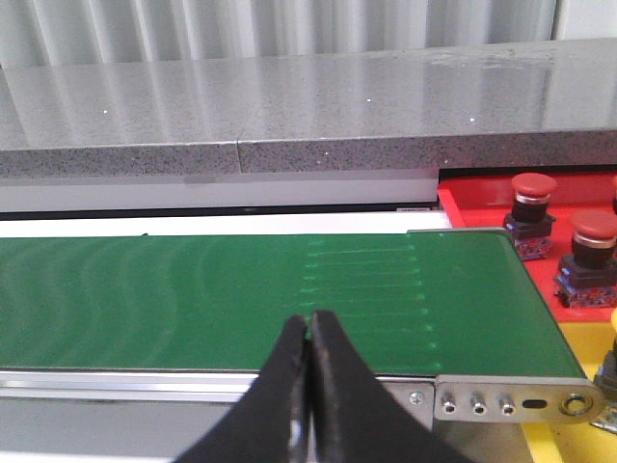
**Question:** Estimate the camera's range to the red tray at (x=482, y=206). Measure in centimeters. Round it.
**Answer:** 54 cm

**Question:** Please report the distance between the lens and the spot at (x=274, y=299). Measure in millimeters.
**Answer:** 310 mm

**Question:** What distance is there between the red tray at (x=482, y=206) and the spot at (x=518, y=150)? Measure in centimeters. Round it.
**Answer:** 7 cm

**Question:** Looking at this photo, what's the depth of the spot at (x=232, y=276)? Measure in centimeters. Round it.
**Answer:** 34 cm

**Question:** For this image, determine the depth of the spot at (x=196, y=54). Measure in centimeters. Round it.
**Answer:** 112 cm

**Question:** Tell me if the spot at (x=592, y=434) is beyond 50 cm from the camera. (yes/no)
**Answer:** no

